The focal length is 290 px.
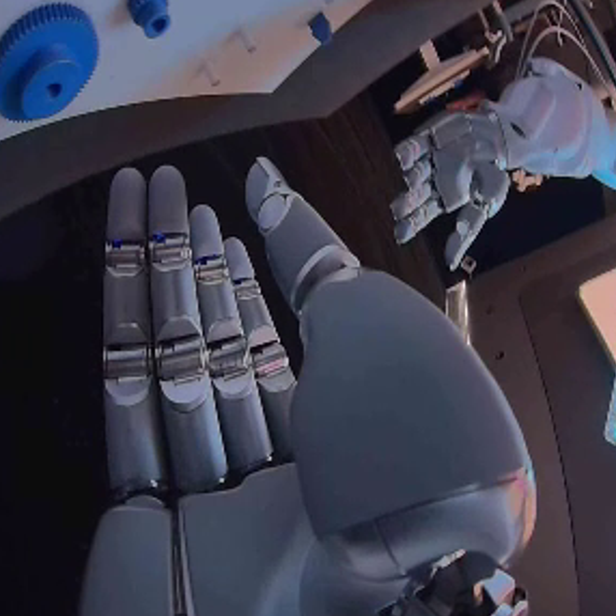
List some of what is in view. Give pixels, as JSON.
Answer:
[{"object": "gear", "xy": [42, 61]}]

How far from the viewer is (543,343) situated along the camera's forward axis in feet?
5.149

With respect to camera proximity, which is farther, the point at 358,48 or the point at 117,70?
the point at 358,48

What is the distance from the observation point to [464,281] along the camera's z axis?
2.640 meters

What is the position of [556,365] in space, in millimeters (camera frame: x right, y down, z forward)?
(1545, 307, 1385)

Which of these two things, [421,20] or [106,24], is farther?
[421,20]

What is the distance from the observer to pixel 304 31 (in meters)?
0.250

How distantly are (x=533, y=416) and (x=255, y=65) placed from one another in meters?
1.799

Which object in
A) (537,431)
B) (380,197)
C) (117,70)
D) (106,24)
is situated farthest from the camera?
(380,197)

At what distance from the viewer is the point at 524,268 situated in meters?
2.288

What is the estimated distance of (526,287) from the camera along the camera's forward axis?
2089 millimetres

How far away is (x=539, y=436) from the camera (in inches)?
46.07

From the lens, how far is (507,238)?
2457mm

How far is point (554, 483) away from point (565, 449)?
18.1 cm

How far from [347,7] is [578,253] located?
2964 mm

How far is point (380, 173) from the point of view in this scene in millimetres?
1982

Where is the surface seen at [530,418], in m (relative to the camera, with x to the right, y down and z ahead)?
(1.227, 0.512, 1.273)

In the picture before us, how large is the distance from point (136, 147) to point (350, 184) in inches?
53.00
